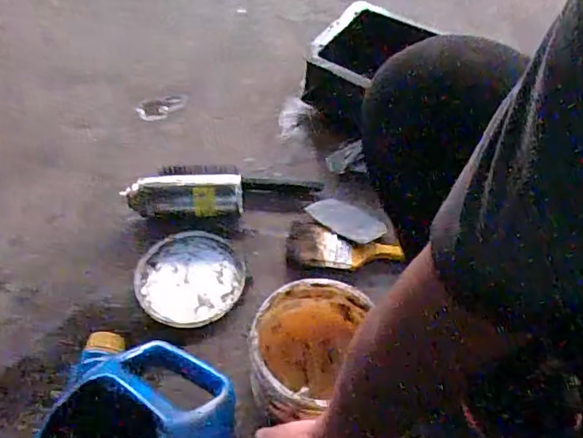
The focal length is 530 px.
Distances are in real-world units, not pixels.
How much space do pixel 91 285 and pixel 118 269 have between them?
4.4 cm

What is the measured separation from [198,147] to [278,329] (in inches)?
17.82

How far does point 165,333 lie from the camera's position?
720mm

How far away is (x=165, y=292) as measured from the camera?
0.756m

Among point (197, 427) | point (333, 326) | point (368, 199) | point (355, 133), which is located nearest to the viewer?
point (197, 427)

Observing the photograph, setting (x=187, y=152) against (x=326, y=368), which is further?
(x=187, y=152)

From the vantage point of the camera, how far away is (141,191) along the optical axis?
81.3cm

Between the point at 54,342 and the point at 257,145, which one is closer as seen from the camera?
the point at 54,342

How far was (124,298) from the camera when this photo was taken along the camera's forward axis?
75.1cm

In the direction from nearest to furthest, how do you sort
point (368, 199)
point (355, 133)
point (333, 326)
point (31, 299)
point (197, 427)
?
point (197, 427), point (333, 326), point (31, 299), point (368, 199), point (355, 133)

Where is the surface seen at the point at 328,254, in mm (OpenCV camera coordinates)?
(54, 52, 781)

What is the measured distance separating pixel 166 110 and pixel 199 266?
36.0cm

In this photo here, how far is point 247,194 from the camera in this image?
833mm

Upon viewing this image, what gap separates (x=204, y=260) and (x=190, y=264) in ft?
0.068

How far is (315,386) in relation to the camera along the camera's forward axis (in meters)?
0.679

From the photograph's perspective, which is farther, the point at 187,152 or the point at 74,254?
the point at 187,152

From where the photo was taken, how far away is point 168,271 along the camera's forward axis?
2.561ft

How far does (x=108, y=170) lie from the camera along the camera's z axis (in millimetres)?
963

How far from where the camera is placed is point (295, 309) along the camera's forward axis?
66.6 centimetres

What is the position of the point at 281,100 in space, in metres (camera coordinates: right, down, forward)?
(-0.019, -0.223, 0.994)

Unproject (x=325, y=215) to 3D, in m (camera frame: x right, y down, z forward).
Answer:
(0.053, -0.006, 0.830)

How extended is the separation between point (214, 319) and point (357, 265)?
0.221 meters

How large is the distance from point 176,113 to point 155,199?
24.7 centimetres
